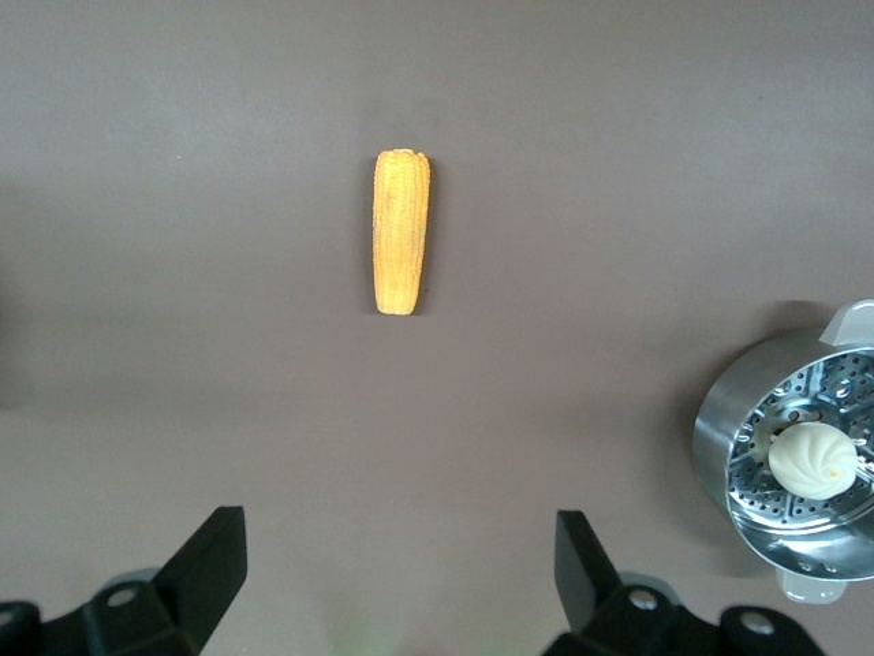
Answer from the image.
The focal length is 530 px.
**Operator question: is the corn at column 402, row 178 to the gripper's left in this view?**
Yes.

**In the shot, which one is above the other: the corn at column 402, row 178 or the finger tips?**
The corn at column 402, row 178.

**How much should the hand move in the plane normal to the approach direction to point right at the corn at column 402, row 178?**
2.1 centimeters left; 15.9 centimeters up.

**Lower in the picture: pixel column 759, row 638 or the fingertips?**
Pixel column 759, row 638.

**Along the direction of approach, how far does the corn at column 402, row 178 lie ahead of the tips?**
Roughly 33.4 centimeters.

